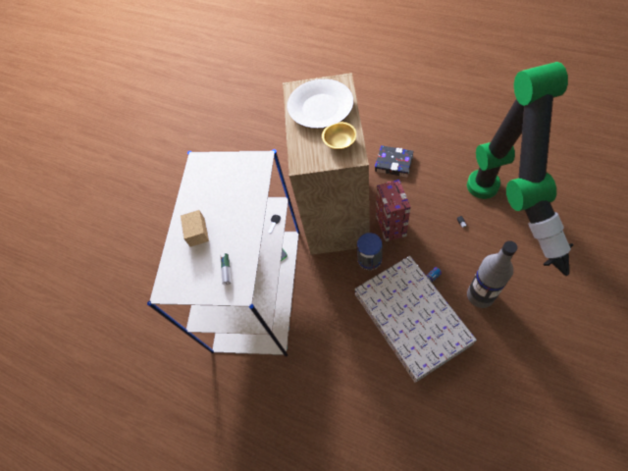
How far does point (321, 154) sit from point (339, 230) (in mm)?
283

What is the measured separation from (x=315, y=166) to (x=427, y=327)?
0.52 metres

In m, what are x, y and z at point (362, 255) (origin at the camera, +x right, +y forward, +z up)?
(0.139, 1.220, -0.056)

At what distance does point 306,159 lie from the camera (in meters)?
1.01

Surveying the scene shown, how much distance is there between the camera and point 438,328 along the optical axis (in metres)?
1.14

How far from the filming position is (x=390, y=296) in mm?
1195

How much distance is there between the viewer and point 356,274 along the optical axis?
4.247 feet

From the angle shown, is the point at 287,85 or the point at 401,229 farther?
the point at 401,229

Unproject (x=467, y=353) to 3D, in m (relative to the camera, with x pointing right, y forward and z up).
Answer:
(0.412, 1.146, -0.316)

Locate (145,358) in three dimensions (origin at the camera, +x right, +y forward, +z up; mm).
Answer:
(-481, 1245, -353)

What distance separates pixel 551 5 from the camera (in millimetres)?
1772

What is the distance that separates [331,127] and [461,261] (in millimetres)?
579

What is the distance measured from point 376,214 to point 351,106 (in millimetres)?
423

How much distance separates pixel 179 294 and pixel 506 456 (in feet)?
2.79

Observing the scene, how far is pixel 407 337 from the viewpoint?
113.6 centimetres

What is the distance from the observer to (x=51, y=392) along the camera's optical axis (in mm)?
1231

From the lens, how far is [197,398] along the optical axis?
1.17m

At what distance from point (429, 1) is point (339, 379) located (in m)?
1.64

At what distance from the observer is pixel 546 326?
115.6cm
